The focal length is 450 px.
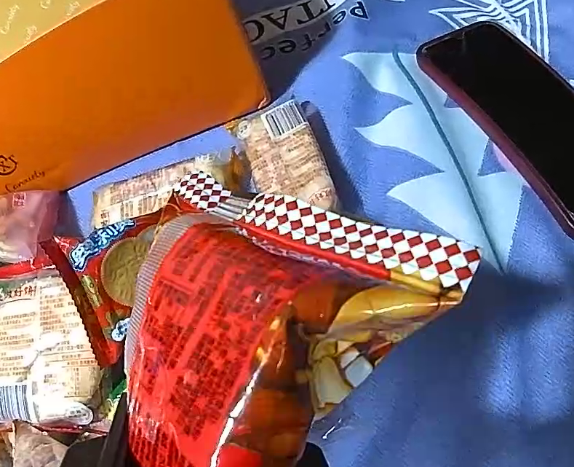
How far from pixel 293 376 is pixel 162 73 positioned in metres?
0.214

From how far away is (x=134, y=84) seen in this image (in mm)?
237

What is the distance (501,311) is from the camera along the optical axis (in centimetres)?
19.4

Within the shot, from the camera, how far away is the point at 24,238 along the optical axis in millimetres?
232

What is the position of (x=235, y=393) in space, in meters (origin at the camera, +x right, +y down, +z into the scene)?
(-0.008, 0.026, 0.070)

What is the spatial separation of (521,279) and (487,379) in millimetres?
53

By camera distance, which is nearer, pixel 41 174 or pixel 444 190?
pixel 444 190

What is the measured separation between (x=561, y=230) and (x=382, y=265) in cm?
18.0

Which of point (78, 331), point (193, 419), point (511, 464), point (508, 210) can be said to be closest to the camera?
point (193, 419)

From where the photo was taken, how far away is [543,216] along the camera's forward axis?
214 mm

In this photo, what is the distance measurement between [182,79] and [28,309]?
6.13 inches

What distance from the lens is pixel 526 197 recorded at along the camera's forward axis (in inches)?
8.69

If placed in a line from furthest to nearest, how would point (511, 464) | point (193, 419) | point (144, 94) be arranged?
point (144, 94) > point (511, 464) > point (193, 419)

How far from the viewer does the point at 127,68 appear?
0.227 meters

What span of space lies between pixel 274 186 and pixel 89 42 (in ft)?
0.407

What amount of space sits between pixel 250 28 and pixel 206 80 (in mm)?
111

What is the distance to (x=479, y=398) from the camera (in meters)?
0.179

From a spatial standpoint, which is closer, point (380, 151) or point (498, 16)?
point (380, 151)

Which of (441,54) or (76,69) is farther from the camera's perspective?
(441,54)

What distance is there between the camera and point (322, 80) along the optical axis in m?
0.276

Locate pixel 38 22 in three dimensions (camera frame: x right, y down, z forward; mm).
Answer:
(-234, -224, 368)

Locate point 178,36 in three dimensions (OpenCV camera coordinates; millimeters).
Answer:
(-53, -107, 221)

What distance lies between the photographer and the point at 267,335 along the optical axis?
0.070m
